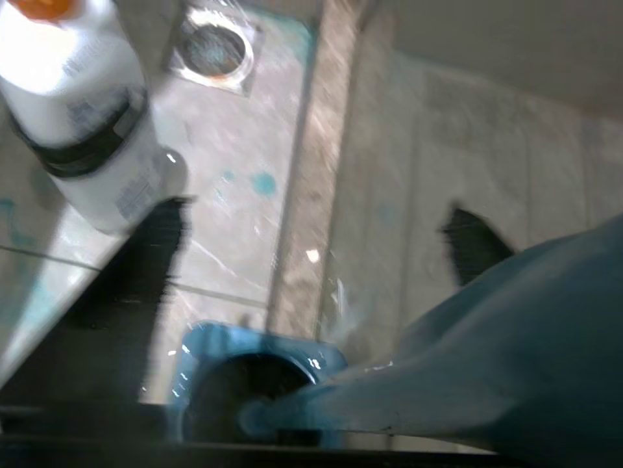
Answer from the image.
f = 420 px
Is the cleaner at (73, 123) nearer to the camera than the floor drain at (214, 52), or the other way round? When the floor drain at (214, 52) and the cleaner at (73, 123) are compared by distance to the camera, the closer is the cleaner.
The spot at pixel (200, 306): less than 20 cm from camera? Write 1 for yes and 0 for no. 0
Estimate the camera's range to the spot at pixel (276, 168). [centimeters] The depth of the spot at pixel (276, 168) is 48.3 cm.
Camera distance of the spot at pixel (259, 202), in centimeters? The depth of the spot at pixel (259, 202) is 46.6 cm.
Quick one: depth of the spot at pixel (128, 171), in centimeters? The estimated depth of the spot at pixel (128, 171) from the camera is 33.2 cm.
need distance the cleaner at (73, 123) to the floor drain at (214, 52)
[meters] The distance of the cleaner at (73, 123) from the floor drain at (214, 52) is about 0.312 m.
